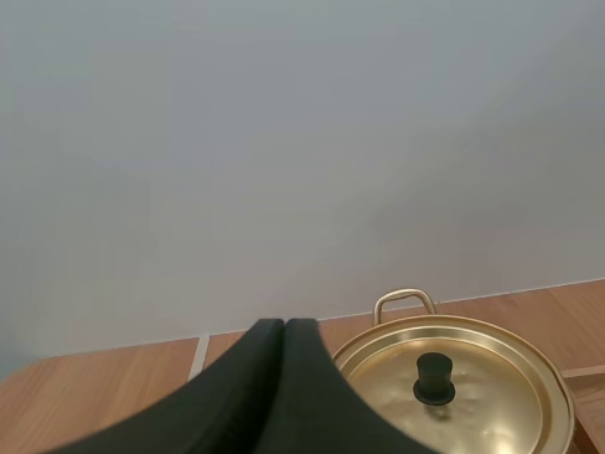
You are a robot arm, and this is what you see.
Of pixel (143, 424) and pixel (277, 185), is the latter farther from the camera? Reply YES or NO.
YES
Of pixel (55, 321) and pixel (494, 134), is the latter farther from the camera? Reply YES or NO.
NO
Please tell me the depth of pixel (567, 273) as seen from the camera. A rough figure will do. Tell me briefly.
The camera is separated from pixel (567, 273) by 51 cm.
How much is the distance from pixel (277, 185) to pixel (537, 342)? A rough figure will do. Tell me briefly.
The segment joining pixel (277, 185) and pixel (537, 342) has a length of 29 cm.
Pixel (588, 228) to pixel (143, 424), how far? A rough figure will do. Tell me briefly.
From pixel (588, 228) to pixel (143, 424) it is 53 cm.
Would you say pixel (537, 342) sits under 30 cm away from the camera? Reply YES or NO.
NO
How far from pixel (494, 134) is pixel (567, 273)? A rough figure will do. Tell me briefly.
The Euclidean distance from pixel (567, 273) to pixel (494, 134) measures 19 cm.
